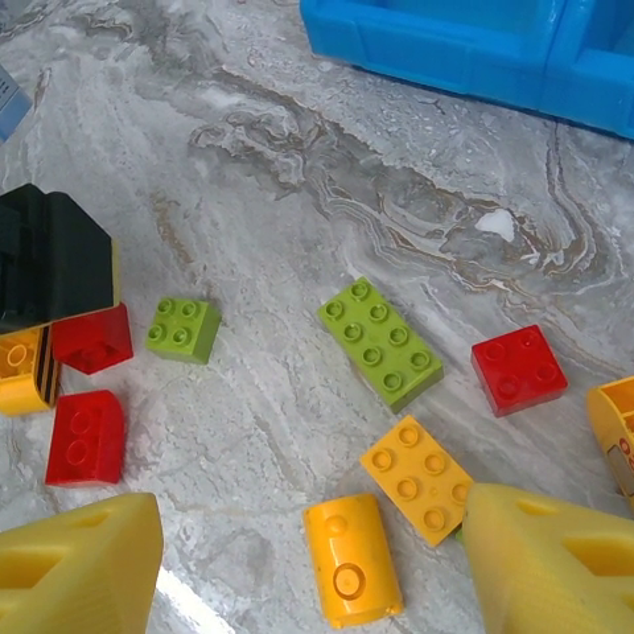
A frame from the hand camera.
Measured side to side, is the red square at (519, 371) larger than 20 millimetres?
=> yes
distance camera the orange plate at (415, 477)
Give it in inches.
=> The orange plate at (415, 477) lies at roughly 8.8 inches from the camera.
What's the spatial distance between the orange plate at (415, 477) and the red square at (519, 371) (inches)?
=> distance from the orange plate at (415, 477) to the red square at (519, 371) is roughly 2.6 inches
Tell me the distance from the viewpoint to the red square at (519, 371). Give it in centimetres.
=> Along the camera's viewing axis, the red square at (519, 371) is 22.9 centimetres out.
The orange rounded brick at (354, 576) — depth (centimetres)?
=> Looking through the camera, the orange rounded brick at (354, 576) is about 20.2 centimetres away.
